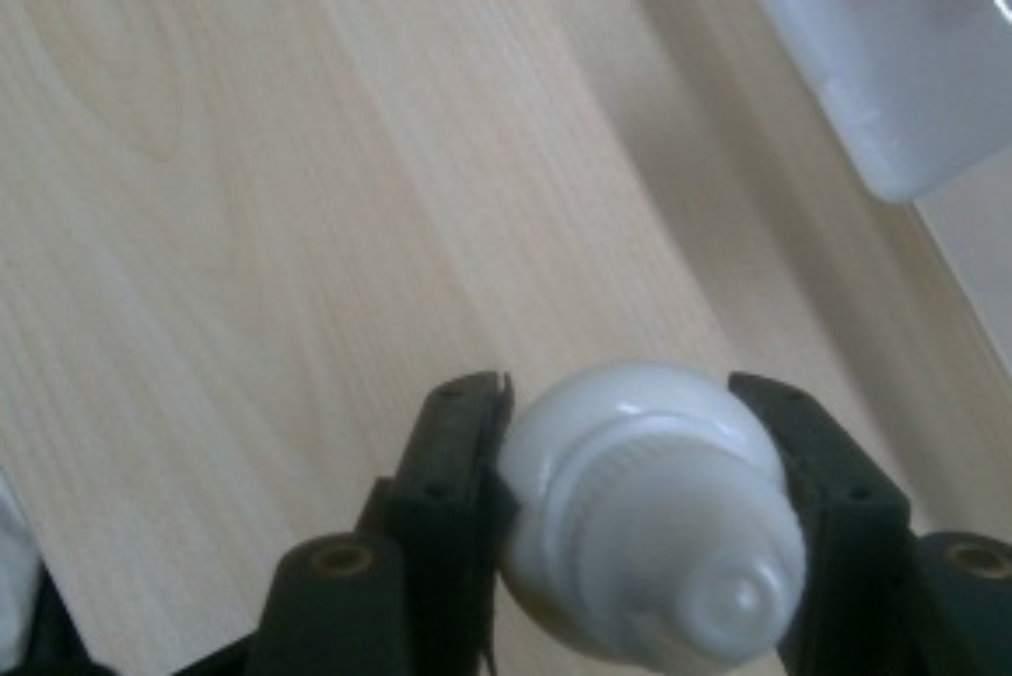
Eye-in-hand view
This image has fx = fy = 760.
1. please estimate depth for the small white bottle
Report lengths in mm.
67
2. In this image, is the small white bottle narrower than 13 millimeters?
no
